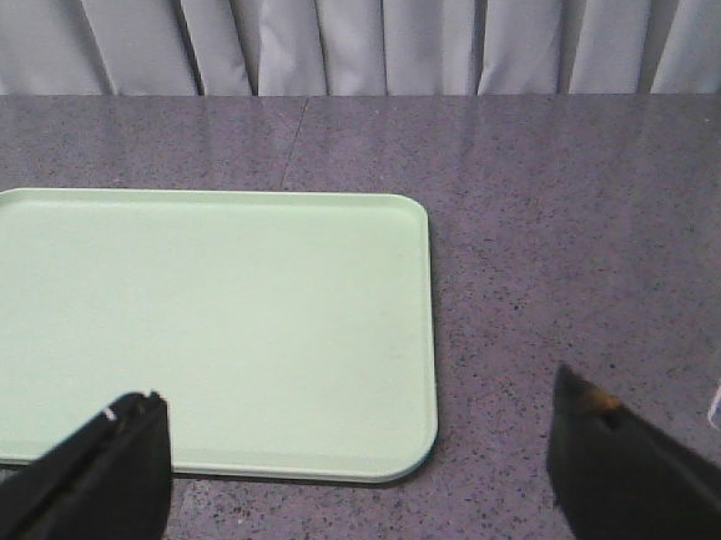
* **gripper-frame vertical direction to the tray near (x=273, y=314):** down
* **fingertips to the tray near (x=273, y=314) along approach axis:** 276 millimeters
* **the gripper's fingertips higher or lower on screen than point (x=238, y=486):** higher
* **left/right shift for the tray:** 51 millimeters to the left
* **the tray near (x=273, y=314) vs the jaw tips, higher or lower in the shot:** higher
